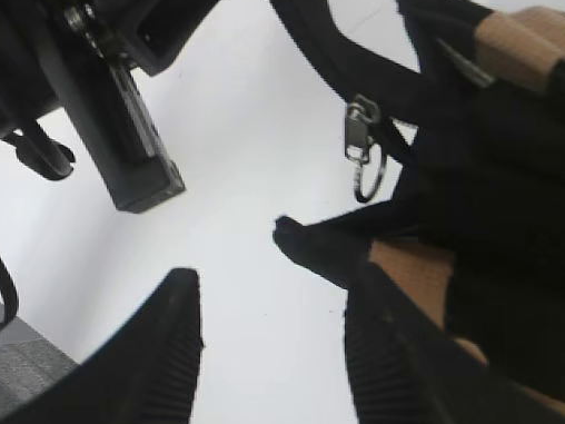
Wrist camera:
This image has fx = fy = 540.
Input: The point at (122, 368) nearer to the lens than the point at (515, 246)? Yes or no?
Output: Yes
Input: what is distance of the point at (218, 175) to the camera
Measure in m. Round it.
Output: 0.44 m
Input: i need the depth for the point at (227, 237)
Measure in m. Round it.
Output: 0.44 m
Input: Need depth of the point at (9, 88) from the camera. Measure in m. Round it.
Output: 0.18 m
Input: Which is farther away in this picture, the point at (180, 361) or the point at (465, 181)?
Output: The point at (465, 181)
